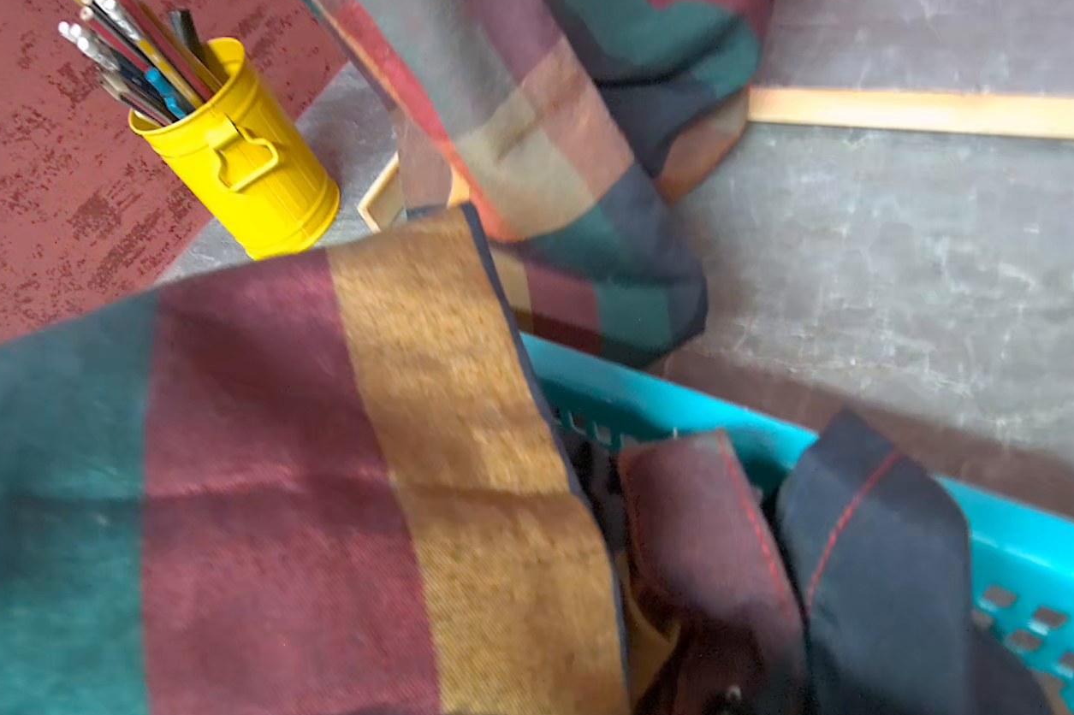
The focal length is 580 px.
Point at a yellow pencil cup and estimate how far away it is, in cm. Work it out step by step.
Position in the image: (232, 150)
Edge pixels: (200, 199), (288, 118)
Span in the image = √((288 - 200)² + (199 - 118)²) = 120 px
True span ≈ 8.4 cm
Depth = focal length × true span / span in the image = 580 × 8.4 / 120 = 40.6 cm
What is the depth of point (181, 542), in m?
0.094
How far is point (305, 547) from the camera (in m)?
0.095
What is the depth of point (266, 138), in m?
0.402
